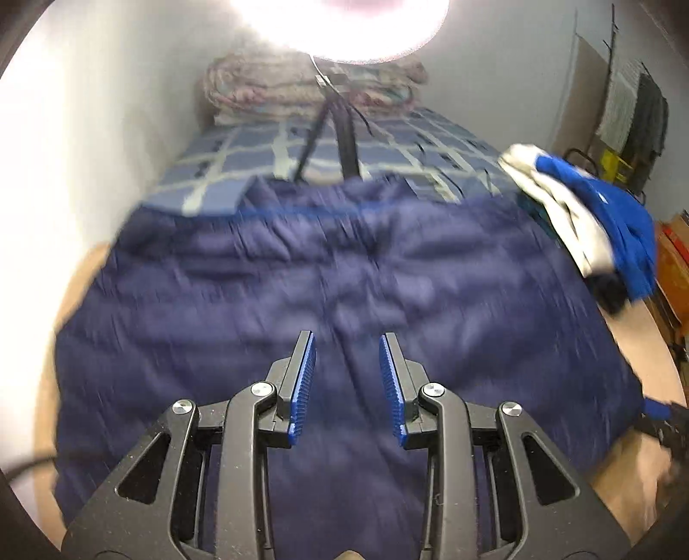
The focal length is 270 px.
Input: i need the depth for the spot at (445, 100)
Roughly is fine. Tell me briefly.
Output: The spot at (445, 100) has a depth from the camera of 1.11 metres.
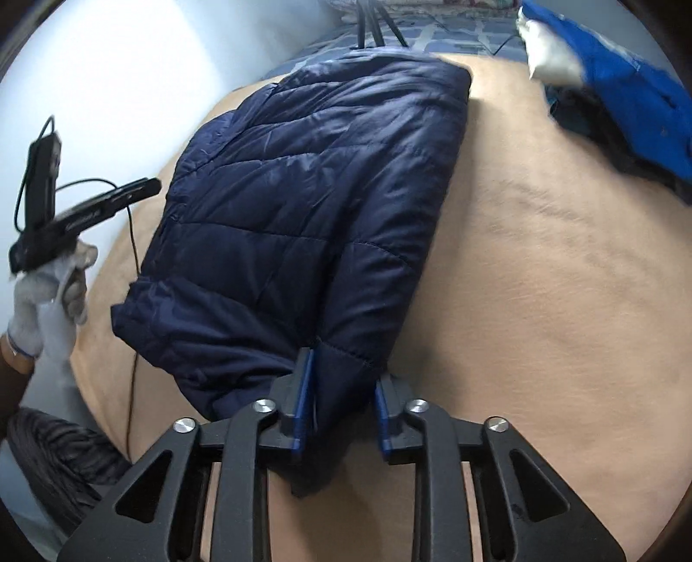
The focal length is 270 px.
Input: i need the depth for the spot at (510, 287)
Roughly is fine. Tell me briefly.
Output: The spot at (510, 287) has a depth from the camera of 0.12 metres.
